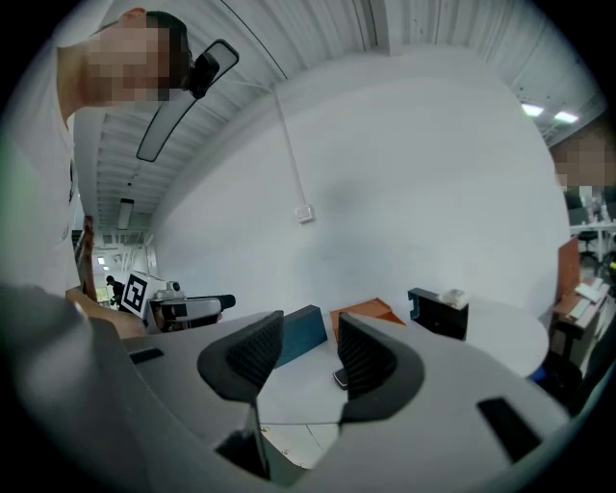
Say which is nearer to the lens: the compact @ [340, 377] or the orange box @ [371, 310]. Answer in JSON.
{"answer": "compact"}
Tell me the distance from the camera to the spot at pixel [245, 148]. Use centimeters. Answer in JSON.
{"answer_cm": 95.4}
Which is nearer to the camera, would you say: the spot at pixel [361, 263] or the spot at pixel [242, 182]? Answer in JSON.
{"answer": "spot at pixel [361, 263]"}
How far does the spot at pixel [333, 273] lie from the point of view of this shot, in centimeters? Answer in JSON.
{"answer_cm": 73.7}
